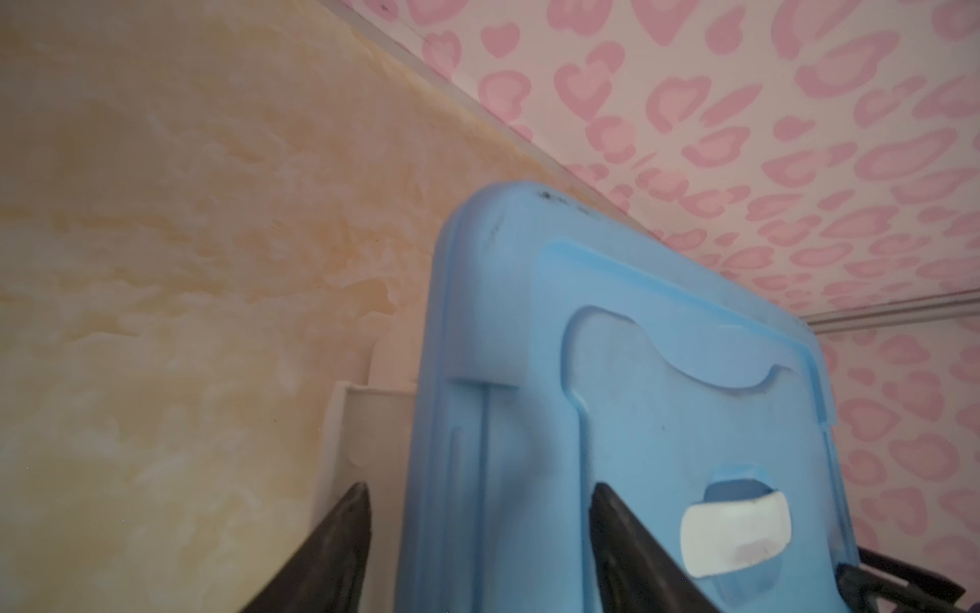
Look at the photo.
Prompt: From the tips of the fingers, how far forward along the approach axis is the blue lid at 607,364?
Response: Estimated 3.5 cm.

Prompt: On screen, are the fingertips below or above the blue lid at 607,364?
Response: The fingertips appear below the blue lid at 607,364 in the image.

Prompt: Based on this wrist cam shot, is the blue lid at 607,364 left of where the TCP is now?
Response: No.

